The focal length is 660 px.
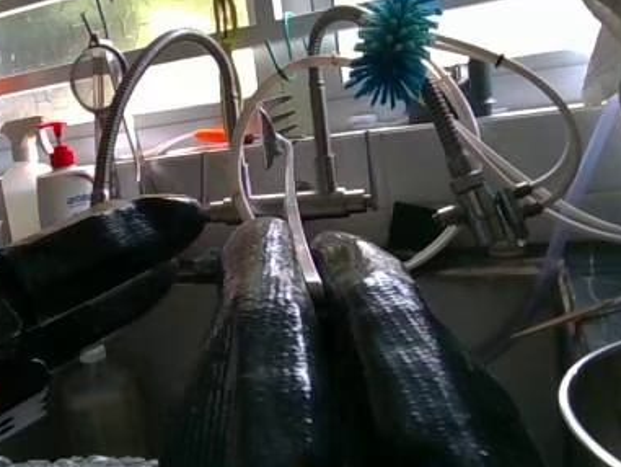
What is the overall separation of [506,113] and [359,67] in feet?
0.698

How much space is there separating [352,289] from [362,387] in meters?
0.016

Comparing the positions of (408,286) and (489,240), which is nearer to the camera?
(408,286)

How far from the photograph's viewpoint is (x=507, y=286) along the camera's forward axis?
1.966 ft

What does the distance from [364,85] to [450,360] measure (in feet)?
1.428

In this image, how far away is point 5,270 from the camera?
0.193 meters

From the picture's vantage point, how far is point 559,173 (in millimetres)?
491

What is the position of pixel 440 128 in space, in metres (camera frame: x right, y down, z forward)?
(0.094, -0.078, 0.487)

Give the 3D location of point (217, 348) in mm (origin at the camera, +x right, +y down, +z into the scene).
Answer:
(-10, 12, 68)

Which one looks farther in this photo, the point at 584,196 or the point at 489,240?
the point at 584,196

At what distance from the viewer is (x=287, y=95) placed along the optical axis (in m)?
0.681

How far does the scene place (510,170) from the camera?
22.09 inches

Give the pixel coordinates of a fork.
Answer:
[289,185]

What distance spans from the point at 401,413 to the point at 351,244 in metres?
0.037

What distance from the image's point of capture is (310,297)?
0.086 m

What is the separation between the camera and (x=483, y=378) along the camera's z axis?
6.7 cm

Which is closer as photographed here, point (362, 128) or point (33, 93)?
point (362, 128)

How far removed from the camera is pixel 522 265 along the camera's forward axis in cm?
59.5
